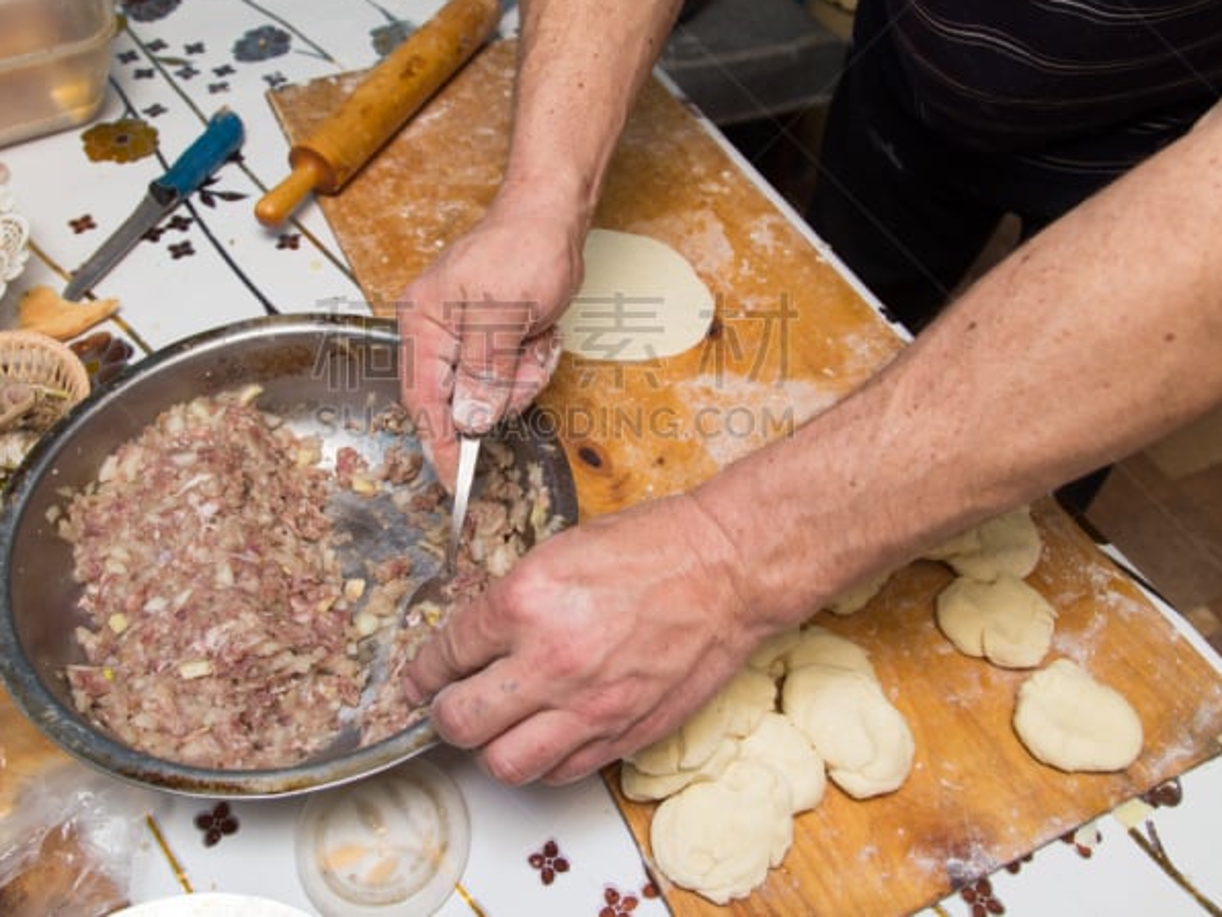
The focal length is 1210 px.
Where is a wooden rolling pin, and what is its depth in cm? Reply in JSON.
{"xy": [388, 97], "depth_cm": 86.6}
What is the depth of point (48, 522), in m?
0.62
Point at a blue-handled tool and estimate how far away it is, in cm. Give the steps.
Position in the image: (163, 197)
Edges: (66, 298), (238, 117)
Size in the image = sqrt((238 - 66)**2 + (298 - 117)**2) = 250 px
Physical size ~ 17.1 cm
Distance from the camera = focal length * physical size / size in the image = 1210 * 17.1 / 250 = 82.8 cm
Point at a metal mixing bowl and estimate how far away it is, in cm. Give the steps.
Position in the image: (117, 415)
Edges: (7, 690), (396, 341)
Size in the image = sqrt((396 - 7)**2 + (690 - 341)**2) = 523 px
Physical size ~ 27.3 cm
Distance from the camera = focal length * physical size / size in the image = 1210 * 27.3 / 523 = 63.2 cm
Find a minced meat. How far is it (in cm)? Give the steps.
Position in the image: (257, 585)
Edges: (80, 634), (544, 507)
Size in the image = sqrt((544 - 80)**2 + (634 - 507)**2) = 481 px
Physical size ~ 25.1 cm
Distance from the camera = focal length * physical size / size in the image = 1210 * 25.1 / 481 = 63.1 cm
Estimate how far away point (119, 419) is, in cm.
66.0
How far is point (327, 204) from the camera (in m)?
0.85
